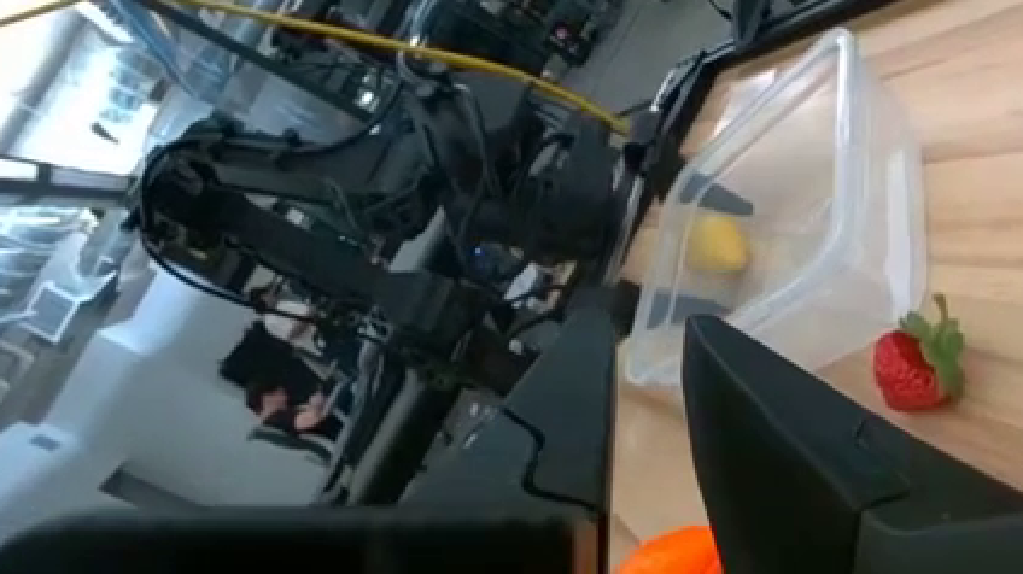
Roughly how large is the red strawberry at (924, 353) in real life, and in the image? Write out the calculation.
Actual size ≈ 3.7 cm
Endpoints: (873, 371), (964, 340)
Size in pixels = √((964 − 873)² + (371 − 340)²) = 96 px
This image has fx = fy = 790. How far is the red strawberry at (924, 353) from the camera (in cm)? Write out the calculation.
Distance from the camera = focal length × actual size ÷ size in pixels = 790 × 3.7 ÷ 96 = 30.4 cm
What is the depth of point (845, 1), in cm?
56.2
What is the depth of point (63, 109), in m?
3.795
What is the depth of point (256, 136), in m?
0.624
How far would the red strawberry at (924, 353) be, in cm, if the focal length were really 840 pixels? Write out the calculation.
Distance from the camera = focal length × actual size ÷ size in pixels = 840 × 3.7 ÷ 96 = 32.4 cm
